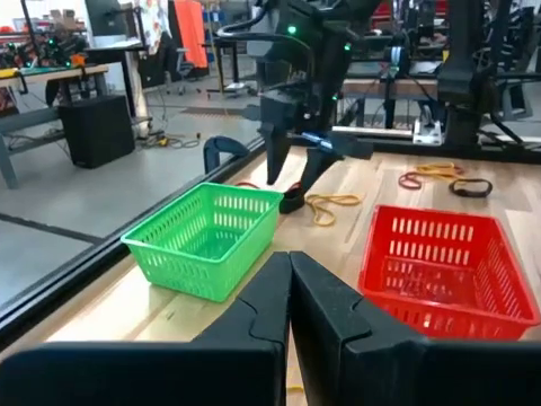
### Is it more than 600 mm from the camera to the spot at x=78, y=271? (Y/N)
N.

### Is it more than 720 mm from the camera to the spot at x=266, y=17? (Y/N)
N.

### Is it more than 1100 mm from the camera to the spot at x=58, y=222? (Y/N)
Y.

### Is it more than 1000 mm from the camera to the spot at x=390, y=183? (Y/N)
N.

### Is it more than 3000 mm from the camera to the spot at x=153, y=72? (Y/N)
Y.

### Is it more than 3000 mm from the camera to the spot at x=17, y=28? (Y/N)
Y.

